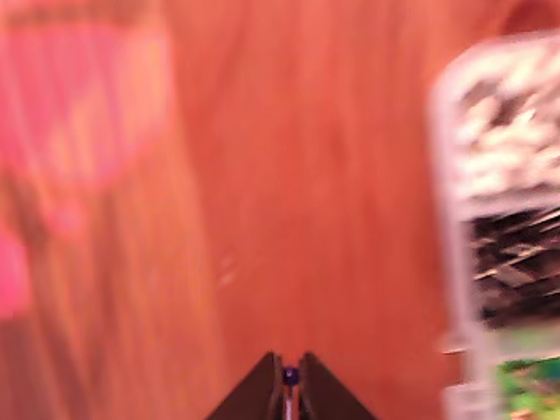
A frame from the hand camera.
Measured from the camera, pixel (x=207, y=371) sits behind pixel (x=279, y=377) by 2.4 cm.
The range from the camera to pixel (x=552, y=140) is 12.5 cm.
The distance between the camera and pixel (x=241, y=241) comes out to 13.8 cm.
The z-distance from the camera to pixel (x=107, y=204) is 13.8 cm.
From where the picture was taken, pixel (x=23, y=15) is about 13.4 cm away.
Seen from the camera, pixel (x=406, y=132) lies at a depth of 13.4 cm.
The distance separating pixel (x=241, y=241) and pixel (x=279, y=377) is roughly 3.0 cm.
Measured point to point, pixel (x=406, y=132) and pixel (x=207, y=371) are 6.1 cm apart.
